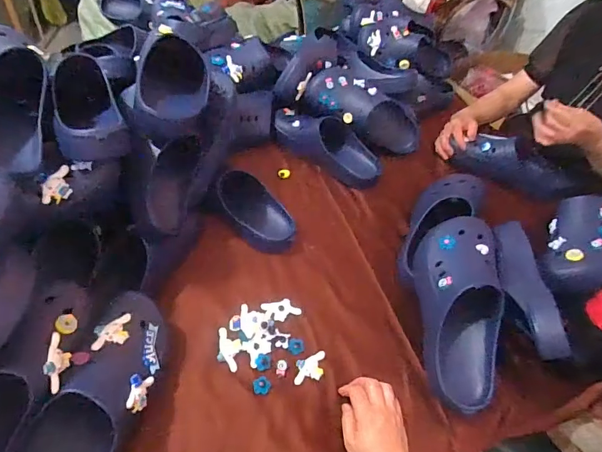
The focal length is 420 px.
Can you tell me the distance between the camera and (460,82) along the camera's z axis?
1.957 m

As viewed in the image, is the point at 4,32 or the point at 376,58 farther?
the point at 376,58

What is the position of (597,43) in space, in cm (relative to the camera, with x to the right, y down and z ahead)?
(67.5, -41.5, 98.8)

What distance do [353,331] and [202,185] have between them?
359mm

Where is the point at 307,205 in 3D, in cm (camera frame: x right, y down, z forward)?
(1.3, -4.3, 88.2)

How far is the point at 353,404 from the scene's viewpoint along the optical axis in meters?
0.576

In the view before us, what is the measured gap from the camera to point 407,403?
63.3 cm

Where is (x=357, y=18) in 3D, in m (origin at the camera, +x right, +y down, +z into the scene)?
(0.148, -0.545, 1.121)

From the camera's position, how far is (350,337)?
0.685 m

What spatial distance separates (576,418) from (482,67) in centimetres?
168.8

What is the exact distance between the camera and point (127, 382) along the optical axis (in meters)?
0.534

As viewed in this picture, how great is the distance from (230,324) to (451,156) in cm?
63.9

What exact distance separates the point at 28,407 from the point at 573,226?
2.759 feet

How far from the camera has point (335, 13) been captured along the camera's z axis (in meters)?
1.312

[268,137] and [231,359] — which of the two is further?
[268,137]

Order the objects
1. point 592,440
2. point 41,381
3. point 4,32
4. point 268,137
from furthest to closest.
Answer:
point 268,137 > point 592,440 > point 4,32 > point 41,381

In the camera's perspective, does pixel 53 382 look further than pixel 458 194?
No

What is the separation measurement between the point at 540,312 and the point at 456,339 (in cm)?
12.7

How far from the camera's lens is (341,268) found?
0.768 m

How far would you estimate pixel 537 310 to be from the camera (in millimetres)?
635

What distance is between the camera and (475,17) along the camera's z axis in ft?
5.957

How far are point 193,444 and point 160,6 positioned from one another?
110.2cm

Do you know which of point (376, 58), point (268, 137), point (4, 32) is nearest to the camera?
point (4, 32)
